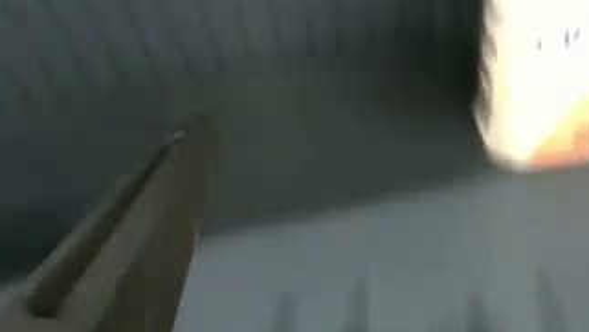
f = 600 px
Query: For the spot at pixel (525, 261) and the spot at pixel (107, 224), whose distance to the camera is larger?
Result: The spot at pixel (525, 261)
Query: depth from camera for the spot at pixel (155, 44)
In cm, please.
Result: 51 cm
Query: What's the as-the-crow-flies distance from the spot at pixel (529, 37) to the spot at pixel (525, 261)? In cm, please.
Result: 15 cm
Query: At what distance from the camera does the spot at pixel (461, 250) appear? In cm, please.
Result: 39 cm
Query: how much further back is the spot at pixel (417, 140) compared to the spot at pixel (529, 37)
In cm, please.
Result: 12 cm
Query: How far off is the spot at pixel (107, 224) from the spot at pixel (120, 153)? In cm, please.
Result: 41 cm
Query: Find the distance between the spot at pixel (461, 250) and the spot at pixel (155, 44). In cm, please.
Result: 30 cm
Query: Is the spot at pixel (120, 153) less than 40 cm from the camera?
Result: No
